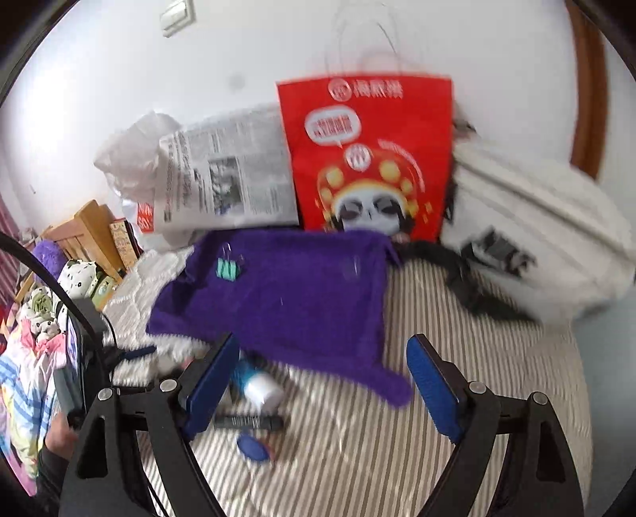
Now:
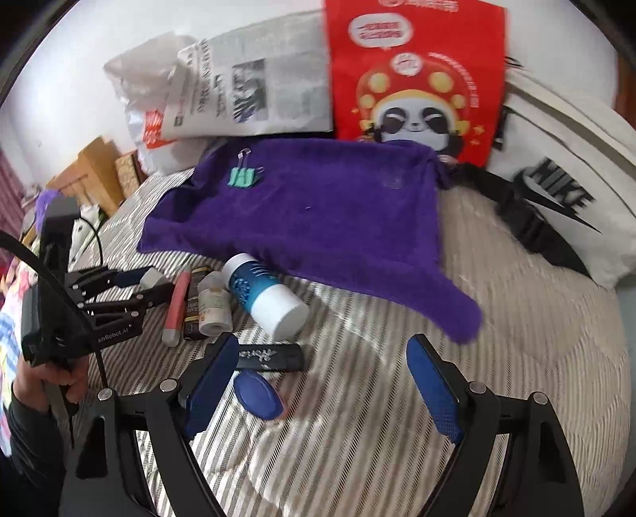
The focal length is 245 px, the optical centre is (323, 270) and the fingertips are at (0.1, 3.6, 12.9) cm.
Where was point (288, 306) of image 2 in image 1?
[269, 389]
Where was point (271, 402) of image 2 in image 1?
[262, 452]
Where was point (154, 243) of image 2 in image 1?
[160, 328]
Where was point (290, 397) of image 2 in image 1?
[275, 448]
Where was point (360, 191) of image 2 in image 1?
[324, 282]
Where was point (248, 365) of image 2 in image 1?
[245, 428]
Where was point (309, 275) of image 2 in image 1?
[284, 361]
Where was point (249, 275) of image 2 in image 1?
[240, 367]
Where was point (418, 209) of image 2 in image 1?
[370, 298]
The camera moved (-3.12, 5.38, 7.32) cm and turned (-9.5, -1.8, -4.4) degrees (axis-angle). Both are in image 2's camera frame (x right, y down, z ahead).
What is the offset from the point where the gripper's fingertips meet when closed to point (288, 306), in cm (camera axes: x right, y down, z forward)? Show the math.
Same point in image 1: (269, 389)
Lens distortion: too large to triangulate
Depth by eye ~ 16.4 cm
Right of the camera = (x - centre x) * depth / focal length = (288 - 323) * 16.4 / 245 = -2.3 cm
Down from the camera = (y - centre y) * depth / focal length = (306 - 270) * 16.4 / 245 = 2.4 cm
Offset = (right, down, depth) - fingertips = (-2.3, 2.4, 16.4) - (0.1, 3.6, 12.9) = (-2.4, -1.2, 3.5) cm
Between the fingers? no
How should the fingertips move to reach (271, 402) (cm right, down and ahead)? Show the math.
Same point in image 1: (262, 452)
Lens distortion: too large to triangulate
Depth by eye ~ 12.5 cm
Right of the camera ~ -3.0 cm
Down from the camera ~ 7.7 cm
Offset = (right, down, depth) - fingertips = (-3.0, 7.7, 12.5) - (0.1, 3.6, 12.9) = (-3.1, 4.1, -0.4) cm
Between the fingers? no
